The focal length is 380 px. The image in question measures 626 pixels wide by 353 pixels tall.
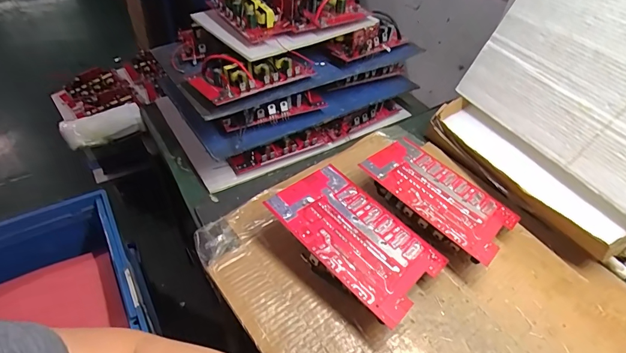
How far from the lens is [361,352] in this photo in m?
0.406

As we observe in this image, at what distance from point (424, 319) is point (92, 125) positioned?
28.20 inches

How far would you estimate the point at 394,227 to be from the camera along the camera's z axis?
48.1 centimetres

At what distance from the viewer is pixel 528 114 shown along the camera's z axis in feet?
1.836

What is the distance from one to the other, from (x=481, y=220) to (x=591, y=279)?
0.156 metres

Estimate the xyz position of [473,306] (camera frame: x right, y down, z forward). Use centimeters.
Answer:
(19.0, 15.3, 45.0)

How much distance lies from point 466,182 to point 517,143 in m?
0.106

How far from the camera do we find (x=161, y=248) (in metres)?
1.235

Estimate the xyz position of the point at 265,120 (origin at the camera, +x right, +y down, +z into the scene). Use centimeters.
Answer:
(-8.4, -9.9, 67.6)

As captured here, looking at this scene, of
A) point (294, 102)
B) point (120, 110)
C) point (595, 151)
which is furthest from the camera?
point (120, 110)

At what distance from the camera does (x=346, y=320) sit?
42.6 cm

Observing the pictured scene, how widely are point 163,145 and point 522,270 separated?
0.638m

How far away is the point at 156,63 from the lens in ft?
4.010

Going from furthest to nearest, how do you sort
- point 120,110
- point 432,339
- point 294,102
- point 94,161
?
point 94,161
point 120,110
point 294,102
point 432,339

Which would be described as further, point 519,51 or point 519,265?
point 519,51

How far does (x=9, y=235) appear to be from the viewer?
0.701 metres

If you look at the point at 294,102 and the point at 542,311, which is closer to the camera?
the point at 542,311

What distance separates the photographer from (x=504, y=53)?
57.2 cm

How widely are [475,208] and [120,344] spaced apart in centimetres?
43.6

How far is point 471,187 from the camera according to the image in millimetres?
544

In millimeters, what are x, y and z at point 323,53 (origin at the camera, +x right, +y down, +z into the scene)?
(20, -228, 710)

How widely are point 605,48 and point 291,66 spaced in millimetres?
436
